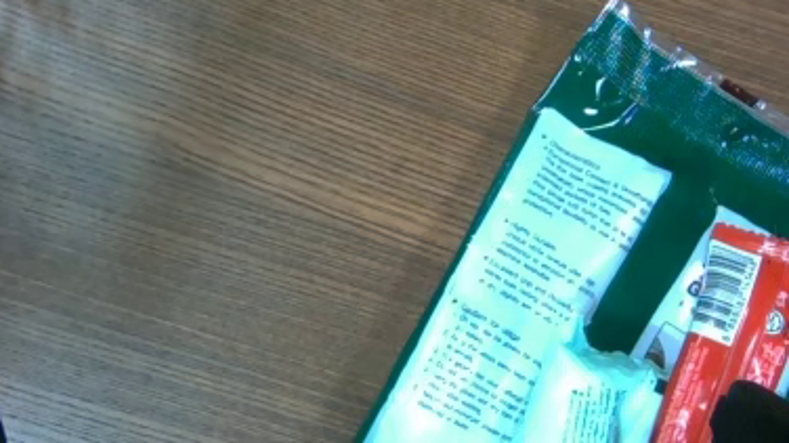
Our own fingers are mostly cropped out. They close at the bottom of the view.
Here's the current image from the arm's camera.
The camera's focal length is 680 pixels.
How far does the arm still need to advance before the fingertips are even with the green pack at x=653, y=152 in centimetres? Round it. Say it as you would aloud.

Sixteen centimetres

Checking alignment with the green pack at x=653, y=152: does the arm go left or right?

Right

how far ahead along the gripper direction is the red packet at x=764, y=269
In centimetres, please. Round it. Say it as you would aloud.

Thirteen centimetres

need to line the fingers up with the red packet at x=764, y=269, which way, left or right?

Right

